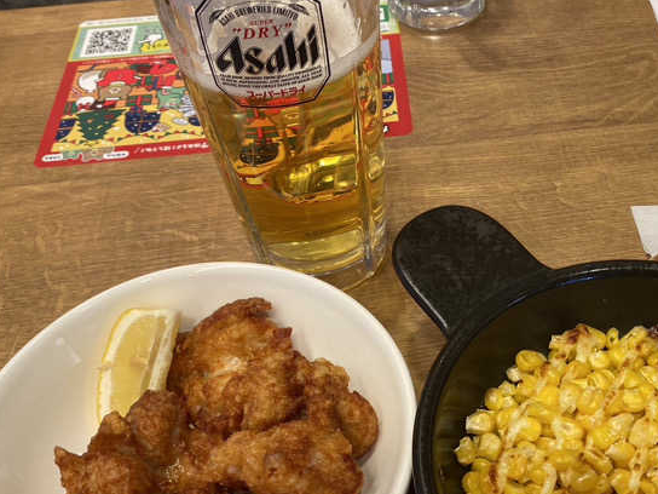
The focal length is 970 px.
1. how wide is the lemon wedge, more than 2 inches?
Nope.
